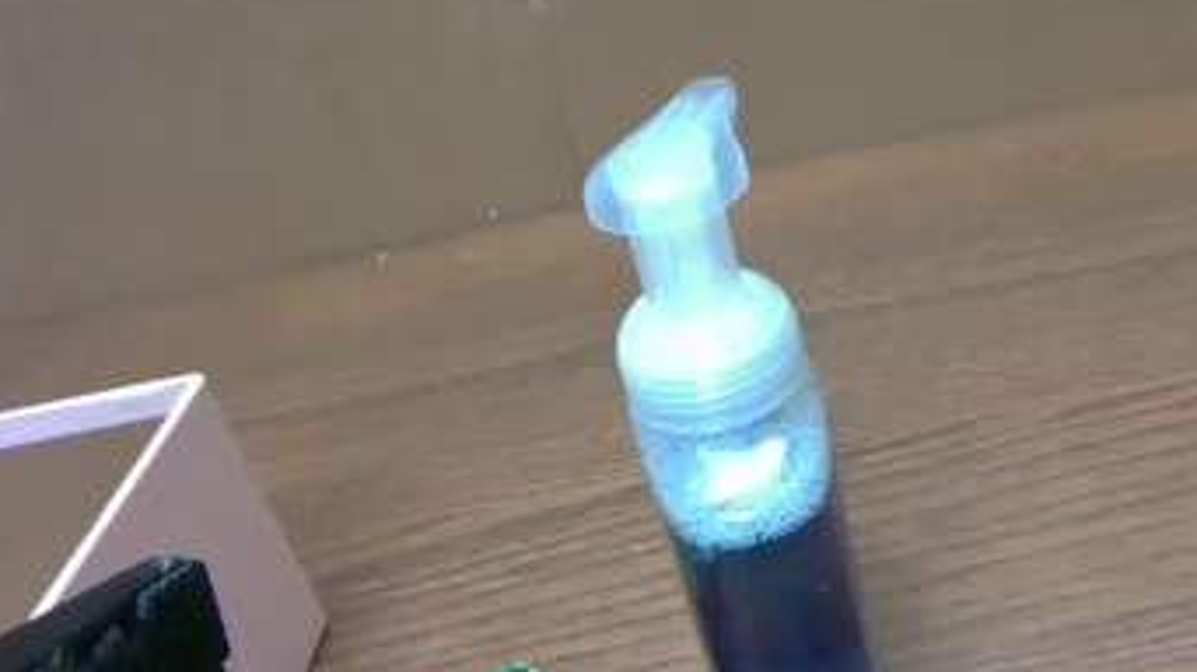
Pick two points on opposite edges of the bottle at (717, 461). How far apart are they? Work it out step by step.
Actual size ≈ 4.0 cm
Opposite edges: (647, 482), (826, 431)
Apparent size = √((826 − 647)² + (482 − 431)²) = 186 px
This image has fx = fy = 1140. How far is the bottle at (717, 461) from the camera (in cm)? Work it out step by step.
Depth = focal length × actual size / apparent size = 1140 × 4.0 / 186 = 24.5 cm
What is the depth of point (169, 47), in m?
0.595
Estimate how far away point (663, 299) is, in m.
0.243
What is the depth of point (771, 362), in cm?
24.1
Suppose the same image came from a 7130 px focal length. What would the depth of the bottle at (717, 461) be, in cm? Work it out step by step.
Depth = focal length × actual size / apparent size = 7130 × 4.0 / 186 = 153.3 cm
